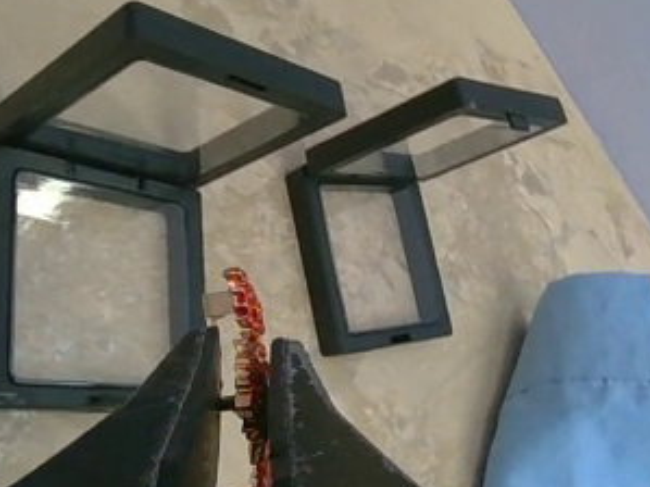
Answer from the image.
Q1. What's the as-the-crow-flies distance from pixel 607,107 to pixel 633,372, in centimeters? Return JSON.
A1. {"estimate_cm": 22.0}

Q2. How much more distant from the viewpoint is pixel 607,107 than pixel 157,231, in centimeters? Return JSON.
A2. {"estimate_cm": 25.4}

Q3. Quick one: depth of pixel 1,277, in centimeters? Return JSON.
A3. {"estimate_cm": 20.8}

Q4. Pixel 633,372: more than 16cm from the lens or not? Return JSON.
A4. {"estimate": true}

